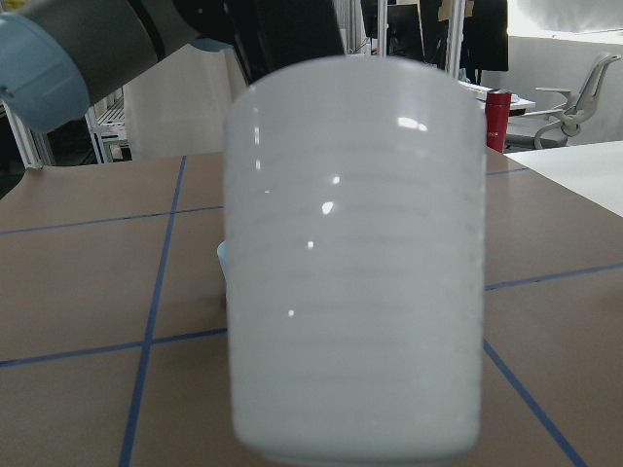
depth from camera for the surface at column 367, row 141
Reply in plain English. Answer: Maybe 14.2 cm.
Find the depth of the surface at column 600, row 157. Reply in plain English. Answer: The depth is 137.2 cm.
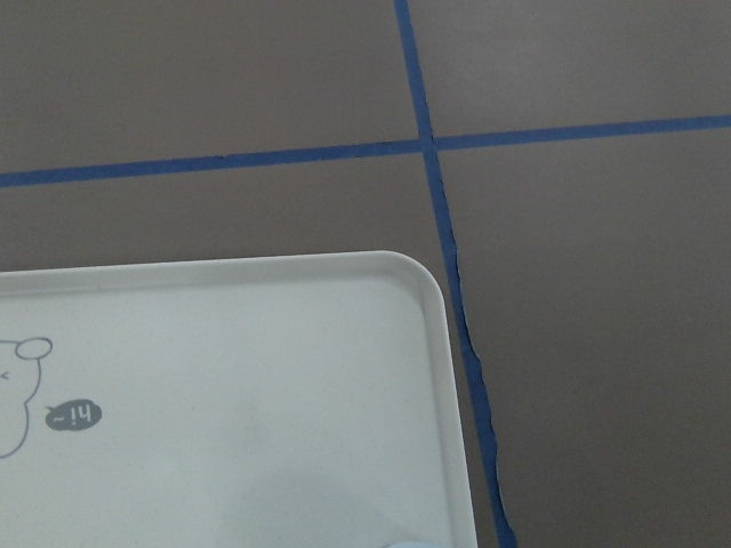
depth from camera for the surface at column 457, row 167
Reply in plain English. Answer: Maybe 34.5 cm.
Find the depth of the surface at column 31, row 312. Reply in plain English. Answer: The depth is 29.5 cm.
